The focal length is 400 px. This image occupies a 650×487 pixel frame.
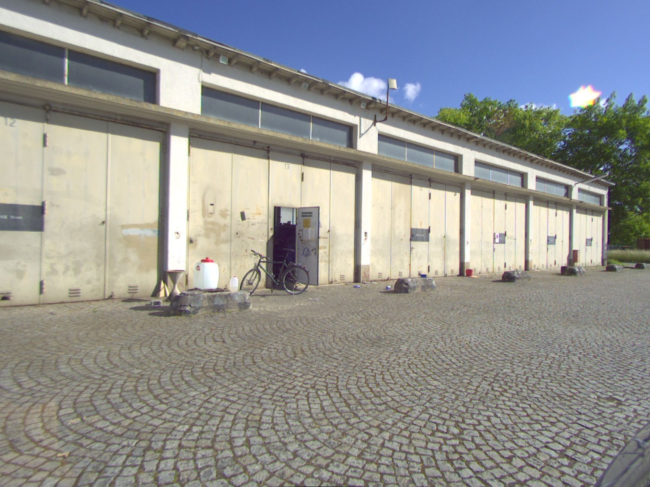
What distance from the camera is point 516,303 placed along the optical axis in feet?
30.8

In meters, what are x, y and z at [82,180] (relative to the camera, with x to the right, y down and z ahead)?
(-4.75, -1.19, 7.84)

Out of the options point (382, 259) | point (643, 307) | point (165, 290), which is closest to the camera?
point (165, 290)

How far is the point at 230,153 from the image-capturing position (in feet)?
32.4

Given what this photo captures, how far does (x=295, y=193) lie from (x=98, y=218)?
4938 millimetres

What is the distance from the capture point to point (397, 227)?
1393 centimetres

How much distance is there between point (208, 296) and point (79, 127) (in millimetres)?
4198

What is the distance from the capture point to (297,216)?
11166 millimetres

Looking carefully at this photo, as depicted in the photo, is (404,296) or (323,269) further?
(323,269)

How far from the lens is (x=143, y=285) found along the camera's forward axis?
8592 mm

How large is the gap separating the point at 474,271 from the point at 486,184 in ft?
12.0

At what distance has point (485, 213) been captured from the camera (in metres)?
17.7

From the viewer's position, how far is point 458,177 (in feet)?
52.7

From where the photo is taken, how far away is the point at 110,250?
8214 millimetres

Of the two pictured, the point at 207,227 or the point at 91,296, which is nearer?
the point at 91,296

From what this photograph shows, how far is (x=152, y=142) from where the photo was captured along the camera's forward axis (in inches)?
343

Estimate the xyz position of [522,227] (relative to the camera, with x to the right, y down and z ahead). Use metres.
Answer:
(9.71, -0.77, 19.97)

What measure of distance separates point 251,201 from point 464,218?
9.90 m

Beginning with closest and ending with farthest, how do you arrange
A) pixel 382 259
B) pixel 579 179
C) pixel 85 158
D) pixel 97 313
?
pixel 97 313 → pixel 85 158 → pixel 382 259 → pixel 579 179

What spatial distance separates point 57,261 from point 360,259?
8.05 m

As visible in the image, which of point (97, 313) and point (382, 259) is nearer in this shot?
point (97, 313)

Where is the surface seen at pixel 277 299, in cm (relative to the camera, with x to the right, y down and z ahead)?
(-106, 121, 902)

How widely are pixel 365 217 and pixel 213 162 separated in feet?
17.0
